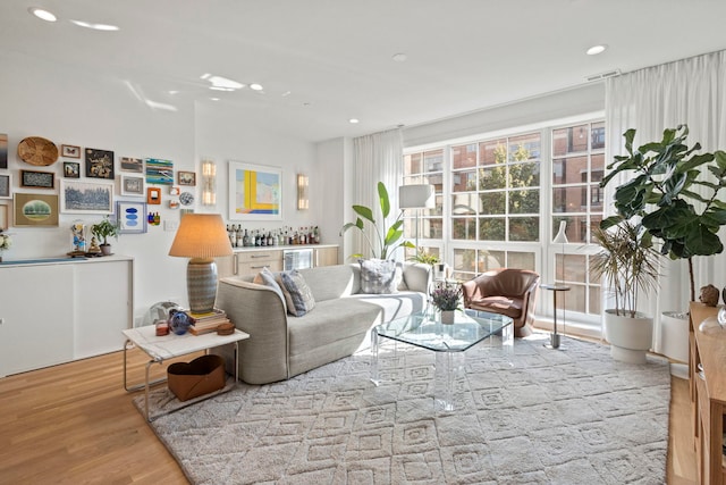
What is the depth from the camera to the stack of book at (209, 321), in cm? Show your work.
Opposite edges: (189, 328), (229, 319)
Real span parallel to the image plane: about 29.4 cm
Span in the image = sqrt((229 - 189)^2 + (328 - 319)^2) = 41 px
Focal length: about 370 px
Depth = focal length * real span / span in the image = 370 * 29.4 / 41 = 265.3 cm
